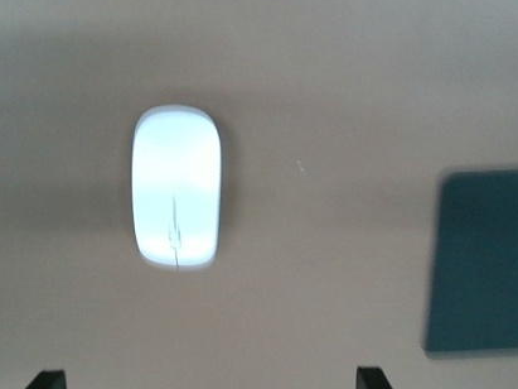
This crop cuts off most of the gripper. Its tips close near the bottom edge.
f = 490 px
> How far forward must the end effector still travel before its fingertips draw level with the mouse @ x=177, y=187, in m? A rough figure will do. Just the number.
0.17
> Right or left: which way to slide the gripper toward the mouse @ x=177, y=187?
left
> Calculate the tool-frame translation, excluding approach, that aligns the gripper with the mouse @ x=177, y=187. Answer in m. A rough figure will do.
left 0.04, then up 0.05
